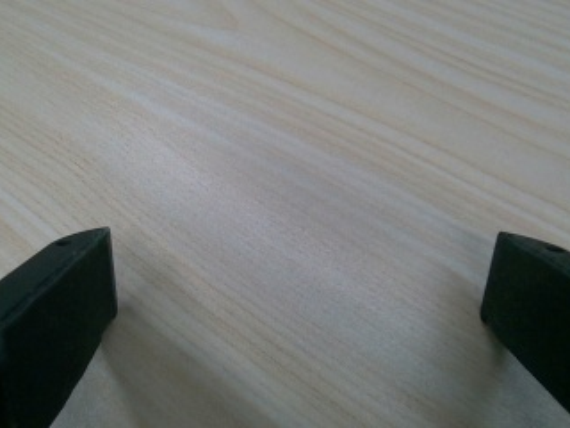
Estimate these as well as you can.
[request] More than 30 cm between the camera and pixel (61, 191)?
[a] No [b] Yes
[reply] [a] No
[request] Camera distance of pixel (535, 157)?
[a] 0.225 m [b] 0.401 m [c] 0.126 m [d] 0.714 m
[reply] [c] 0.126 m
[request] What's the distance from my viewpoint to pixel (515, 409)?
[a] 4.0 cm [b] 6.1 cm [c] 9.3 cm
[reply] [c] 9.3 cm
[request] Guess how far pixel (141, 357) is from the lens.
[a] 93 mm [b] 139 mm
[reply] [a] 93 mm
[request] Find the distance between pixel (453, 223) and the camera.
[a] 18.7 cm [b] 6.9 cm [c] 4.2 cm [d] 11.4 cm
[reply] [d] 11.4 cm
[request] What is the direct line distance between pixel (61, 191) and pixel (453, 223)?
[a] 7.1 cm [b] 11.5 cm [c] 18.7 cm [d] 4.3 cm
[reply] [b] 11.5 cm
